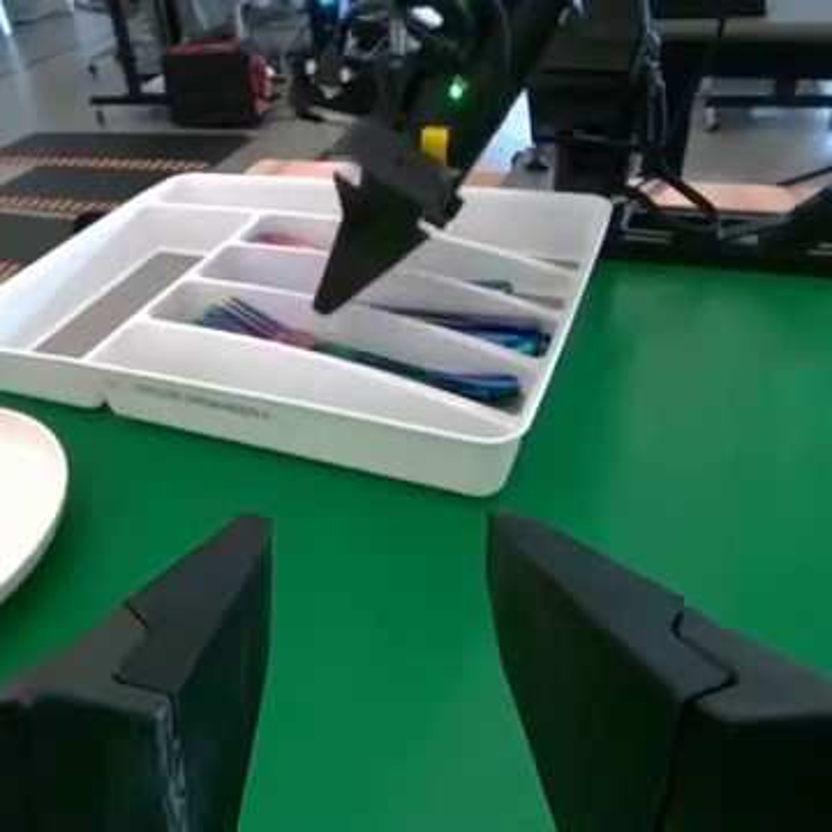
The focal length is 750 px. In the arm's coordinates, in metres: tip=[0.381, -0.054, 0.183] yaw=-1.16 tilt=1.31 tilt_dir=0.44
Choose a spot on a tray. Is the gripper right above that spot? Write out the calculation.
Tray: pixel (271, 403)
Going straight down, the gripper lands: below the picture
Gap right in the picture ≈ -0.050 m
Gap up in the picture ≈ 0.246 m
Picture right, in the arm's axes = (cos(yaw), sin(yaw)) = (cos(-1.16), sin(-1.16)) = (0.399, -0.917)
Picture up, in the arm's axes = (-sin(yaw), cos(yaw)) = (0.917, 0.399)
Move = gap right × picture right + gap up × picture up = -0.050 × (0.399, -0.917) + 0.246 × (0.917, 0.399) = (0.206, 0.144) m
New position = tip + move = (0.381, -0.054) + (0.206, 0.144) = (0.587, 0.090) m
Distance to move = √(0.206² + 0.144²) = 0.251 m
Lined up (within 0.02 m)? 0.251 ≥ 0.02, so no
